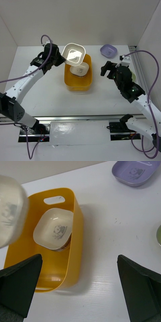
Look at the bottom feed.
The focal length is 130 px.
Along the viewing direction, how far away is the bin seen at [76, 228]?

0.377 meters

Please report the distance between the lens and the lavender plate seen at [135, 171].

0.476 meters

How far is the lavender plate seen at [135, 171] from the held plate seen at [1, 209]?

0.461 meters

